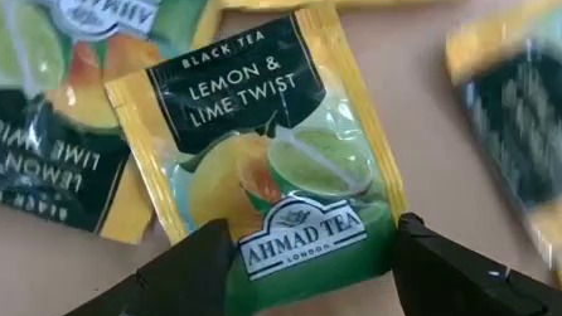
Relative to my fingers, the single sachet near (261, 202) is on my left.
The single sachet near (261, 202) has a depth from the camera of 0.101 m.
